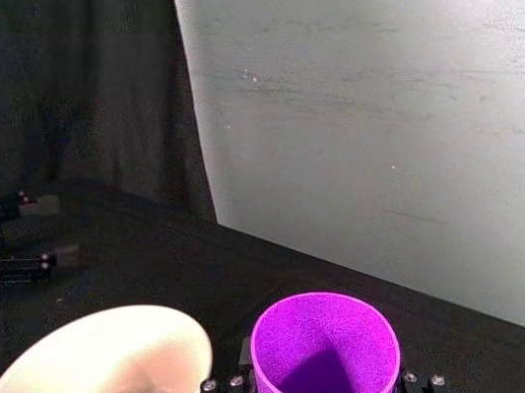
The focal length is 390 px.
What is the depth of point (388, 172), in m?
0.742
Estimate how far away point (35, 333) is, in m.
0.407
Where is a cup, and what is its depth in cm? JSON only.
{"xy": [117, 375], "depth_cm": 31.4}
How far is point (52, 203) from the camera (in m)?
0.401
